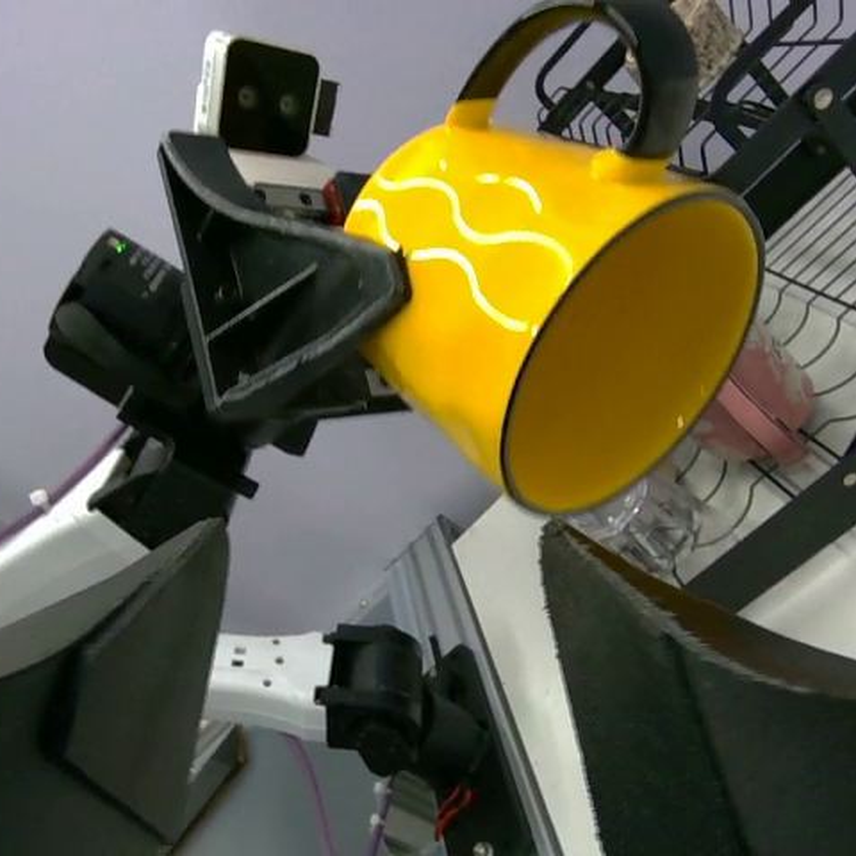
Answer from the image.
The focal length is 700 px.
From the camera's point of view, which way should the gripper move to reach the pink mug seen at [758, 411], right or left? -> right
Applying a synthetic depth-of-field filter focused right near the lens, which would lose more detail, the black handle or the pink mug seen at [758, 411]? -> the pink mug
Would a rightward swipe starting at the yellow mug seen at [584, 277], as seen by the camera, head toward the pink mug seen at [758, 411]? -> yes
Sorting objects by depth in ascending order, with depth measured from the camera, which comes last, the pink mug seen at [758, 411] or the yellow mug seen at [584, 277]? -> the pink mug
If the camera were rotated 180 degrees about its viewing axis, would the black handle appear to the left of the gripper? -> yes
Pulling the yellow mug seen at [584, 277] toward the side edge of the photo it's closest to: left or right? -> right
